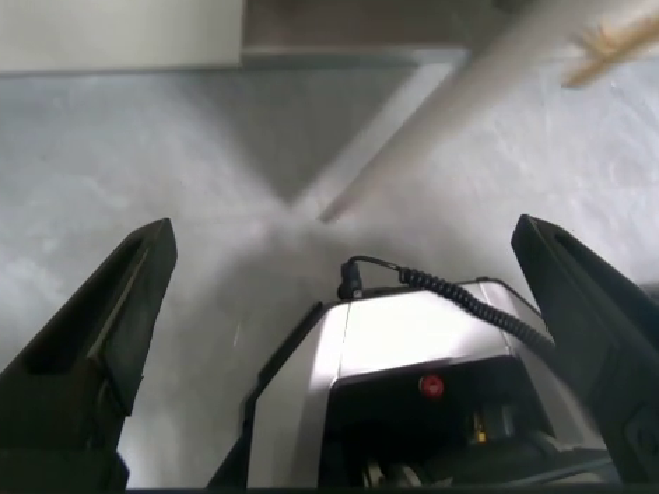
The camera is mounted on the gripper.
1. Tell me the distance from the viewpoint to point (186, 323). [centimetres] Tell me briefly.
Roughly 74.1 cm from the viewpoint.
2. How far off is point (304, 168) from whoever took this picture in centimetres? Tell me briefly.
Somewhere near 82.1 cm.
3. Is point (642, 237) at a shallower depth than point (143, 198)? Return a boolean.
False
